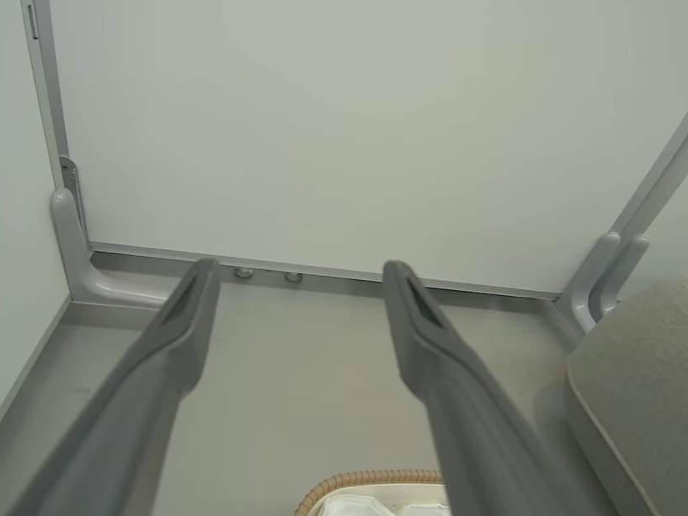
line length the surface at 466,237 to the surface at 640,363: 32.6 centimetres
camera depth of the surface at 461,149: 67.3 centimetres
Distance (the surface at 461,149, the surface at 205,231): 44.8 centimetres
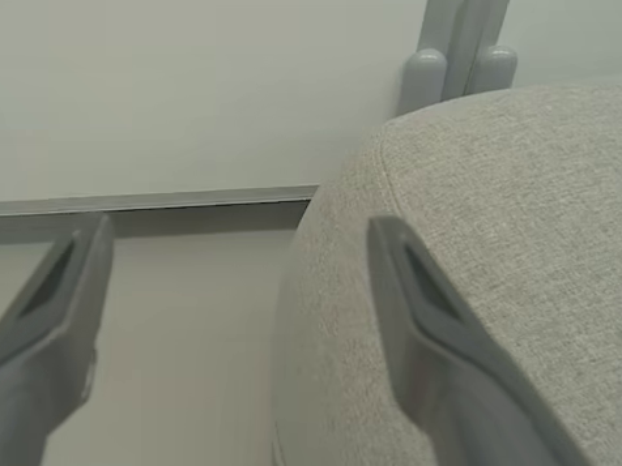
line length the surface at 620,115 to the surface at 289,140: 38.0 centimetres
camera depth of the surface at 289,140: 65.9 centimetres
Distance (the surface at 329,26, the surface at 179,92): 15.3 centimetres
